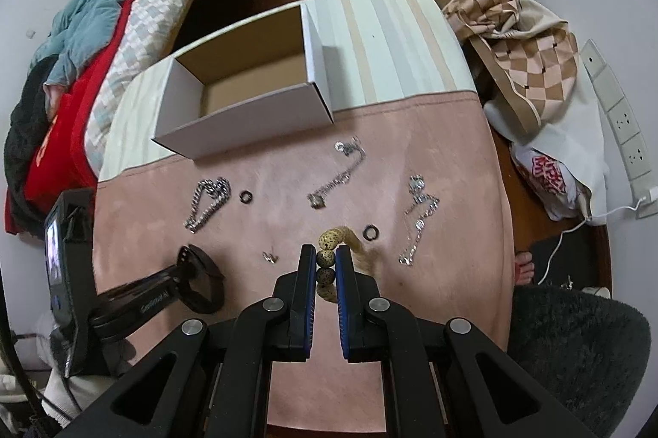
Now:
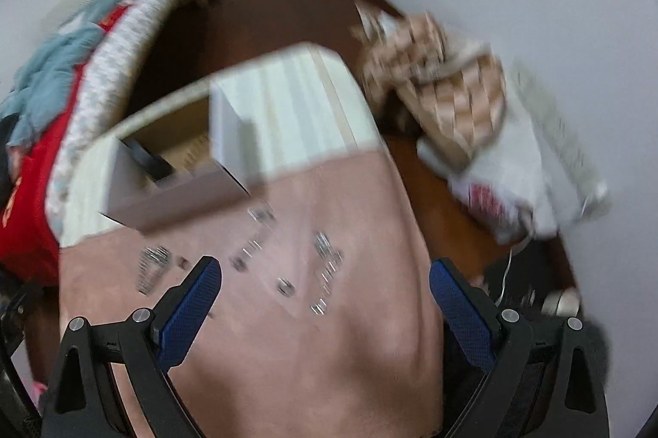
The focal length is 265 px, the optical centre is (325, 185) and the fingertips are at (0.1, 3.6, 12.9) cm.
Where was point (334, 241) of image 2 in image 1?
[429, 187]
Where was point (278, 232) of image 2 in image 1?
[365, 170]
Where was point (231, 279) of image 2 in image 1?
[305, 220]
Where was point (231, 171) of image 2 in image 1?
[319, 89]
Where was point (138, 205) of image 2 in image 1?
[197, 126]
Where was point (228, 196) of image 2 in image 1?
[308, 122]
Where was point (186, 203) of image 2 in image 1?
[257, 127]
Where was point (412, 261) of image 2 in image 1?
[502, 224]
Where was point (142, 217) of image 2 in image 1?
[201, 141]
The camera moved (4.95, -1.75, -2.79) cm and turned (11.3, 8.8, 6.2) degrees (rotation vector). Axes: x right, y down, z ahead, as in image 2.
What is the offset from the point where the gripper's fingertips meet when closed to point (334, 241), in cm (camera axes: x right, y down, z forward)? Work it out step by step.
Same point in image 1: (429, 187)
Lens distortion: too large to triangulate
Depth ≈ 25.0 cm
Right of the camera = (x - centre x) × depth / focal length = (334 - 325) × 25.0 / 265 = 0.8 cm
Down from the camera = (y - centre y) × depth / focal length = (241 - 185) × 25.0 / 265 = 5.3 cm
Offset = (right, down, depth) - fingertips = (0.8, 5.3, 25.0) - (0.1, 3.6, 12.9) = (0.7, 1.7, 12.1) cm
Between the fingers? no
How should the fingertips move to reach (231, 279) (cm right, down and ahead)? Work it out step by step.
Same point in image 1: (305, 220)
Lens distortion: too large to triangulate
Depth ≈ 24.8 cm
Right of the camera ≈ -9.7 cm
Down from the camera ≈ 9.7 cm
Offset = (right, down, depth) - fingertips = (-9.7, 9.7, 24.8) - (0.1, 3.6, 12.9) = (-9.8, 6.1, 11.9) cm
Between the fingers? no
